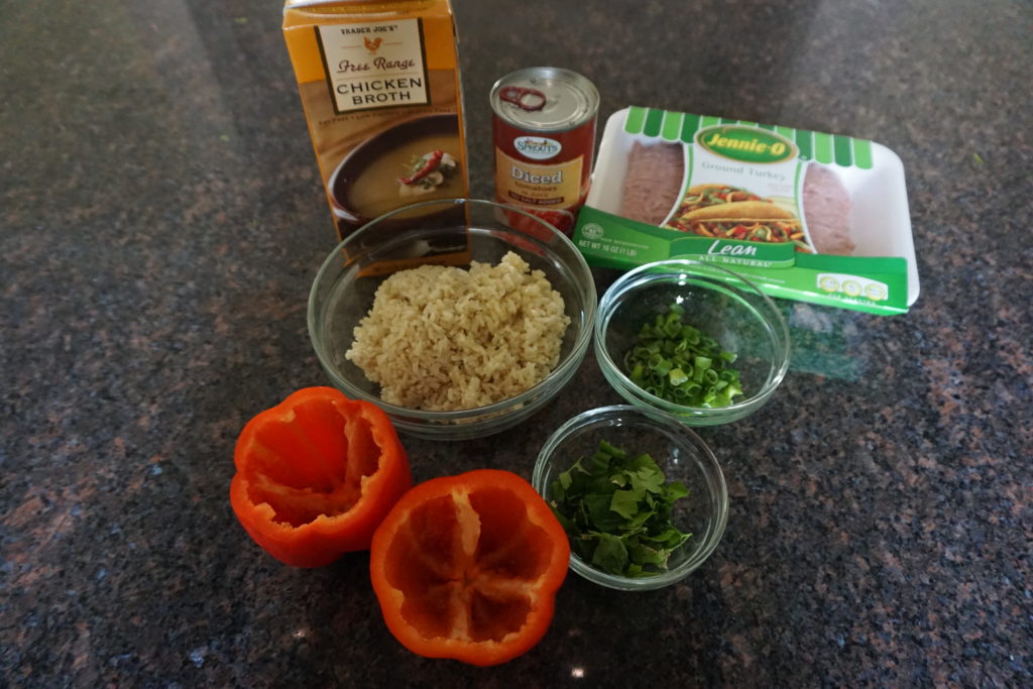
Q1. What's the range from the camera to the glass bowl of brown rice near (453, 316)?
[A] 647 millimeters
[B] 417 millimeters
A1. [B]

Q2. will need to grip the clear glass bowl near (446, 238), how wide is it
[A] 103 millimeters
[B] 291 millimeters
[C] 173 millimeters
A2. [C]

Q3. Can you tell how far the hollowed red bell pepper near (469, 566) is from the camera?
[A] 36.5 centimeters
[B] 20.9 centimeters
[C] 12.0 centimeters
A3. [A]

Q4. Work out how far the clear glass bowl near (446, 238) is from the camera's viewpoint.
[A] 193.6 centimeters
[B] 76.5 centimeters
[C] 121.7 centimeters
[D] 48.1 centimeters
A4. [D]

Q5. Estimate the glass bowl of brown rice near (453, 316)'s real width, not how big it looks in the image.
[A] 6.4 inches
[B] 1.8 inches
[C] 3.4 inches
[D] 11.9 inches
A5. [A]

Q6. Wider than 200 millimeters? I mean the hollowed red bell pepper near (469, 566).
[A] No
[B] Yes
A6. [A]

